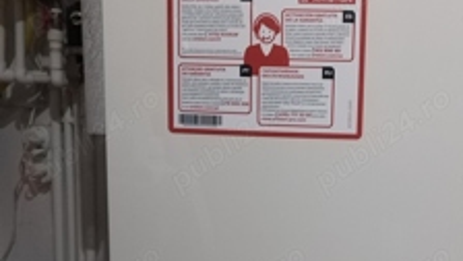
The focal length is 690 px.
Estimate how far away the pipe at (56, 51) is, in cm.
183.0
